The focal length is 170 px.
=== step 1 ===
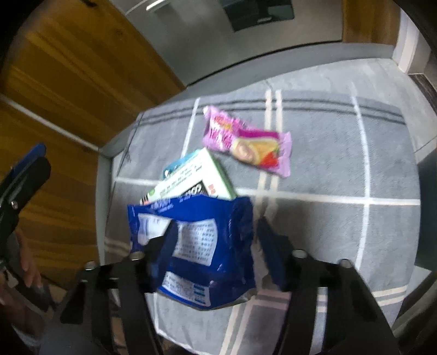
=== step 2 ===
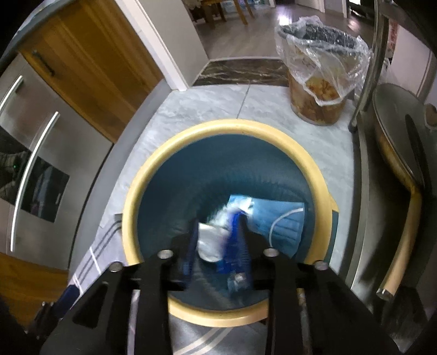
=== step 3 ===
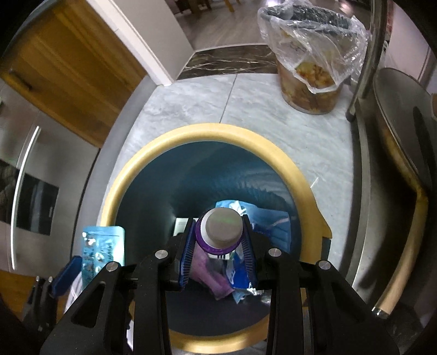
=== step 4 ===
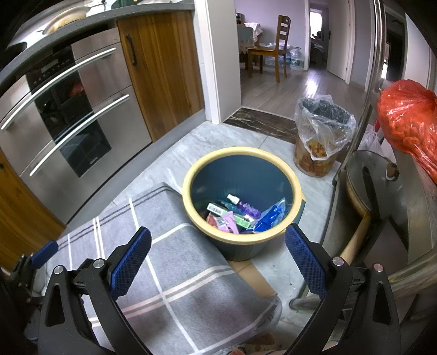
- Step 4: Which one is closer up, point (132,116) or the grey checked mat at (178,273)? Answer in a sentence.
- That's the grey checked mat at (178,273).
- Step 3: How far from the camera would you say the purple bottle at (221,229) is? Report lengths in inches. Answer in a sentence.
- That's 4.0 inches.
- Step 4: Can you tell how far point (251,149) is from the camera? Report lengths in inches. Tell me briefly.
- 17.0 inches from the camera.
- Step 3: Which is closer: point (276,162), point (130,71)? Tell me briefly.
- Point (276,162), it seems.
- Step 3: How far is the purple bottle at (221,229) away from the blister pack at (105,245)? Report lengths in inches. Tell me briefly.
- 4.2 inches or so.
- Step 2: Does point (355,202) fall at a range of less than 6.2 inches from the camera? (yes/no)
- no
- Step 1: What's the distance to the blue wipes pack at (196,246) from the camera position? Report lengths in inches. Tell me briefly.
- Maybe 4.8 inches.
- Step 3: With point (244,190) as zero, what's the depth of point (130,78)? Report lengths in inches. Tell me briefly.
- 11.6 inches behind.
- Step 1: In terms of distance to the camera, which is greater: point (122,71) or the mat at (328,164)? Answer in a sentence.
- Point (122,71) is more distant.
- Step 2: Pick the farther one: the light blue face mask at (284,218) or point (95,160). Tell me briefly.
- point (95,160)
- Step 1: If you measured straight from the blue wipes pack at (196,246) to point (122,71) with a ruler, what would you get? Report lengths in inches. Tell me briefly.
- Straight line: 19.1 inches.
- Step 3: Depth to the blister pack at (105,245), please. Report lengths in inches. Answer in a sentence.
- It's about 4.6 inches away.
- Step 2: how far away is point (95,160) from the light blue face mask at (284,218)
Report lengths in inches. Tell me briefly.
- About 25.9 inches apart.
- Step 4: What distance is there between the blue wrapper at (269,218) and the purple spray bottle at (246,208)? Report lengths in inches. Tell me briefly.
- Straight line: 6.0 inches.
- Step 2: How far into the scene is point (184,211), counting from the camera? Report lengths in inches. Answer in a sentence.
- The depth is 12.7 inches.
